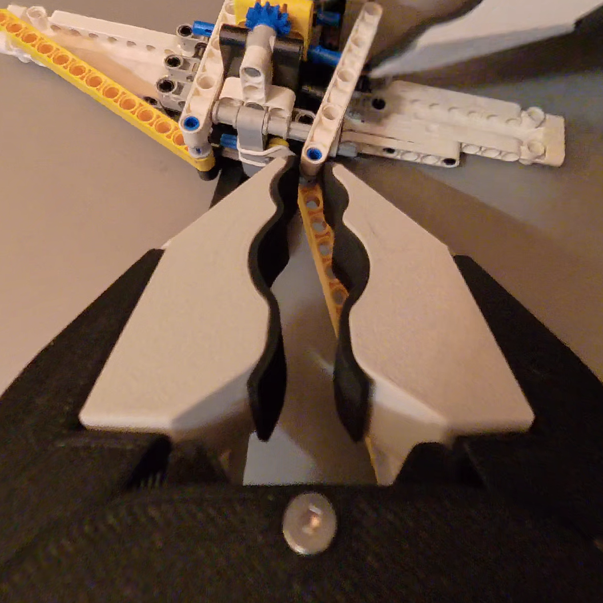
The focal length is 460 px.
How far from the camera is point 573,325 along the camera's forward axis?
0.174 meters

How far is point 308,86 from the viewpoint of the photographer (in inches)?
5.63

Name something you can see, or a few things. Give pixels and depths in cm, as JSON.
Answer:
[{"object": "long yellow holed beam", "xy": [93, 79], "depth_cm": 16.2}, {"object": "small brick-built model", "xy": [274, 53], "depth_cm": 12.8}]

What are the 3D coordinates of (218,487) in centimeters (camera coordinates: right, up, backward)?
(-0.9, -2.0, -6.0)

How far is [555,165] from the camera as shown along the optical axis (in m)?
0.176

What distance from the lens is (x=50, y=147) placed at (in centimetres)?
18.1

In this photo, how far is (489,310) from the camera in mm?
83

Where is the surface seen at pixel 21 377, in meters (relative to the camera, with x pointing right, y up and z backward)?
(-0.042, -0.010, -0.076)

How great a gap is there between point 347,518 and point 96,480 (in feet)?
0.104

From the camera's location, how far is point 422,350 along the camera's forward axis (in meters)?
0.077

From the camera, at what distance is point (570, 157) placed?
18.2 cm

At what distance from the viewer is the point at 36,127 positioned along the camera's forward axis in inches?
7.14
